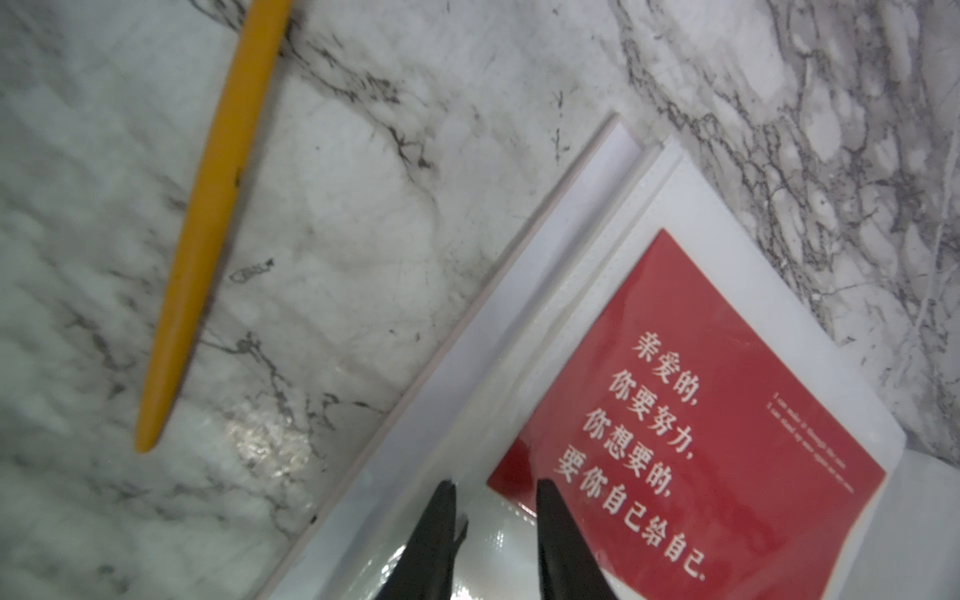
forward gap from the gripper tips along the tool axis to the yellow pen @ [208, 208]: 0.015 m
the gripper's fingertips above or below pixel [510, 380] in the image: below
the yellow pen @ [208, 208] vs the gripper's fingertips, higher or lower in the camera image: higher
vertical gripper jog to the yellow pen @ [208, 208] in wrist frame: up by 0.072 m
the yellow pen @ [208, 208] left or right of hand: left
